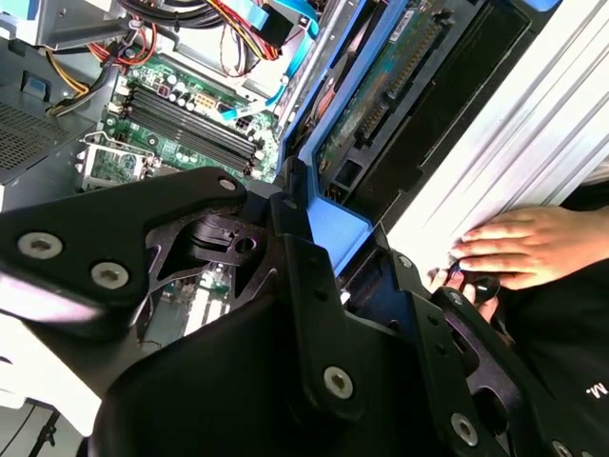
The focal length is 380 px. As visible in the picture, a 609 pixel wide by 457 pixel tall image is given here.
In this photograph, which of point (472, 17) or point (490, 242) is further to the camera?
point (490, 242)

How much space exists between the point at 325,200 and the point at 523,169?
40.7cm

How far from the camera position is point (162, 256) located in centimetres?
9.3

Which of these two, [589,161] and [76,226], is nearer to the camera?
[76,226]

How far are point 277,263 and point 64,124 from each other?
1.200 feet

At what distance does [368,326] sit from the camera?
9.2cm

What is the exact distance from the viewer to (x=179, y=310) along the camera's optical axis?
0.447m

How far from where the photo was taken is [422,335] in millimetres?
87

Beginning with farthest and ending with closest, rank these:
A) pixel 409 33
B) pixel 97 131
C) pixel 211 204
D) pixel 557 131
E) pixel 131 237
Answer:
pixel 557 131
pixel 97 131
pixel 409 33
pixel 211 204
pixel 131 237

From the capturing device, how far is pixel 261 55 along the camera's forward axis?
1.019ft

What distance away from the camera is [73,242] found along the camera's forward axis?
0.068 meters

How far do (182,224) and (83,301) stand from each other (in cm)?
3.5

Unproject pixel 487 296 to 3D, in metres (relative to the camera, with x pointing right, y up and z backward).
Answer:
(0.235, -0.089, -0.478)

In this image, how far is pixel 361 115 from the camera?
5.26 inches

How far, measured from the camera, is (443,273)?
49.5 centimetres

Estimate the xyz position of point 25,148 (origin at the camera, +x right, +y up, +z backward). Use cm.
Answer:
(-22.9, 6.5, -30.6)

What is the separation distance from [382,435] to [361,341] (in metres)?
0.022

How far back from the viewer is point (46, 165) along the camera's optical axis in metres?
0.315

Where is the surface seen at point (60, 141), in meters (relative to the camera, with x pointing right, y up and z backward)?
(-0.220, 0.077, -0.337)

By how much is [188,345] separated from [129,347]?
0.012 metres

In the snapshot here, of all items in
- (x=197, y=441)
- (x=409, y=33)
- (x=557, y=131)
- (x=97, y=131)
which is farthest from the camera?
(x=557, y=131)

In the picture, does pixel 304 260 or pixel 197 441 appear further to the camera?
pixel 304 260

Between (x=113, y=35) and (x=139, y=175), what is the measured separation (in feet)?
0.478
